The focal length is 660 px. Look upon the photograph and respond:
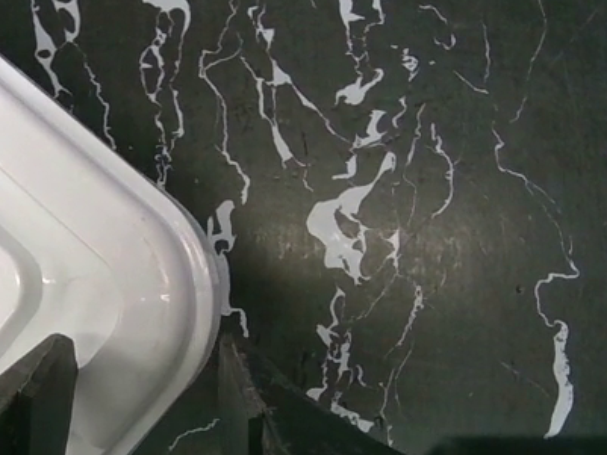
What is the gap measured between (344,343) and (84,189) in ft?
0.57

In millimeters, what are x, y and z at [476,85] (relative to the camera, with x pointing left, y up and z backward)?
(-71, 60, -303)

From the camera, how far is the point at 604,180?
11.75 inches

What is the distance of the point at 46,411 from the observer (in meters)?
0.11

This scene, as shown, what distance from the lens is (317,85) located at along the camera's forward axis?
12.03 inches

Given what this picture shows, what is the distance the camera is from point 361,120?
11.95 inches

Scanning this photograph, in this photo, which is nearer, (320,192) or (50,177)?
(50,177)

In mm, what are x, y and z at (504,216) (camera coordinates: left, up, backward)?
(-82, 4, -298)

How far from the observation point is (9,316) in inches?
5.67

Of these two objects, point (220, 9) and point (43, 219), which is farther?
point (220, 9)

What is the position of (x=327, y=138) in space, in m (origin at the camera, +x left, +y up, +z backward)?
(-0.009, 0.039, -0.303)

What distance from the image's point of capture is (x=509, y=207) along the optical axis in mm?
298

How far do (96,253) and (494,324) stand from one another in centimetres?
19.9

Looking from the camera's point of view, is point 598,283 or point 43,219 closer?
point 43,219

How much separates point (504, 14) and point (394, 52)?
0.05 metres

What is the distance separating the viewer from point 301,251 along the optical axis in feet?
0.98

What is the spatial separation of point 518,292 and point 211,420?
0.473 ft

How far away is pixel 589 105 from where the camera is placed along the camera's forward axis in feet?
0.99

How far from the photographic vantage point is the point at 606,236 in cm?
29.7

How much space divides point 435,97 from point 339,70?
4.3 cm

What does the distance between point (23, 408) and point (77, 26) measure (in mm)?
260
